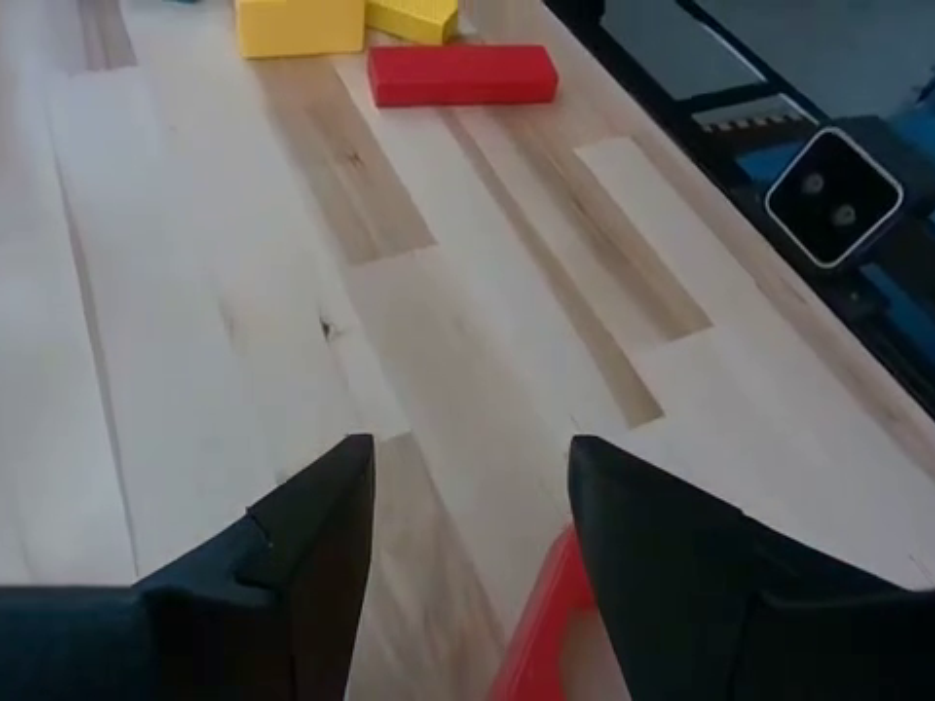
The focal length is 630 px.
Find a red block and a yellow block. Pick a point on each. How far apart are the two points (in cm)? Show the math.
Red block: at (460, 74), depth ≈ 29.9 cm
Yellow block: at (300, 37), depth ≈ 30.9 cm
Offset across the image ≈ 8.1 cm
Depth offset = 30.9 - 29.9 = 1.0 cm
Total distance = √(offset across the image² + depth offset²) = √(8.1² + 1.0²) = 8.2 cm
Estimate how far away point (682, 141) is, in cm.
30.9
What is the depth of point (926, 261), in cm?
23.1
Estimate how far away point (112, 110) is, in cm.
27.9
